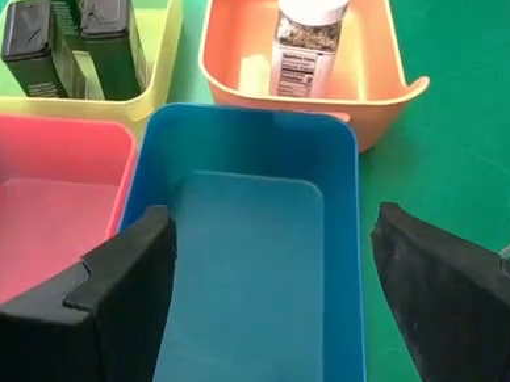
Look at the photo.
Give the two-axis move, ignoring depth, that centers the gripper on the orange bin located at [387, 70]. In cm, please. 10.4 centimeters to the right, then 0.6 centimeters up
Range to the orange bin located at [387, 70] in cm? approx. 31.9 centimeters
In the gripper's camera frame: up or down to point at the blue bin located at [250, 240]? down
Determine the axial distance between the fingertips and the blue bin located at [250, 240]. In cm, please. approx. 15.2 centimeters
